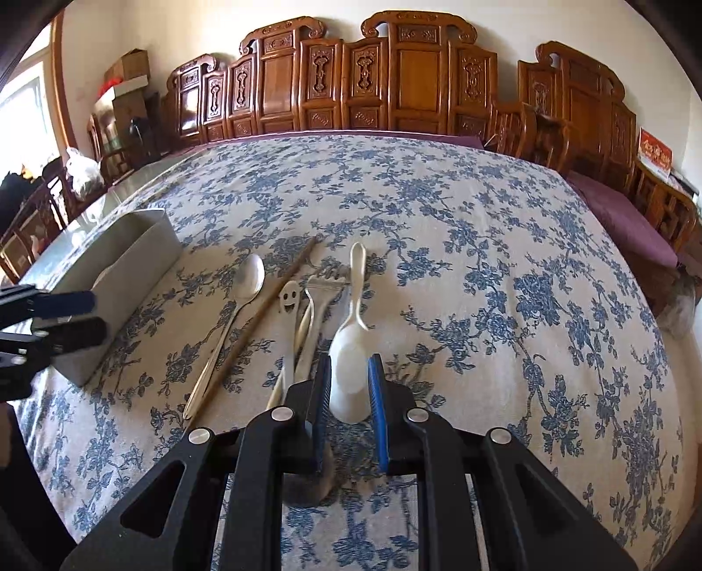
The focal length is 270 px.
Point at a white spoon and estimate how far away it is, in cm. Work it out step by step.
Pixel: (349, 352)
Edge pixels: (336, 333), (369, 333)
Size in pixels = 369 - 336 = 33 px
Physical size ≈ 2.0 cm
Depth = focal length * physical size / size in pixels = 270 * 2.0 / 33 = 16.4 cm
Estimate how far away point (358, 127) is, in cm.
108.9
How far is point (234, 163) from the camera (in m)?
0.492
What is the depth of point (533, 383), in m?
0.143
